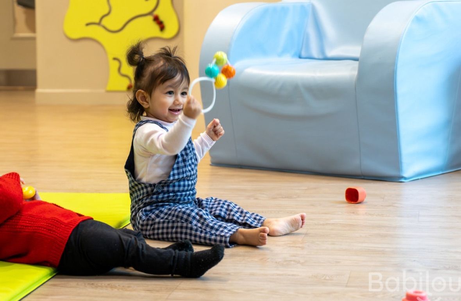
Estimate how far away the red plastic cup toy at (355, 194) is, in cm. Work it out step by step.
Edges: (344, 195), (366, 195)
True size ≈ 6.2 cm
Apparent size = 366 − 344 = 22 px
Focal length ≈ 1290 px
Depth = focal length × true size / apparent size = 1290 × 6.2 / 22 = 363.5 cm
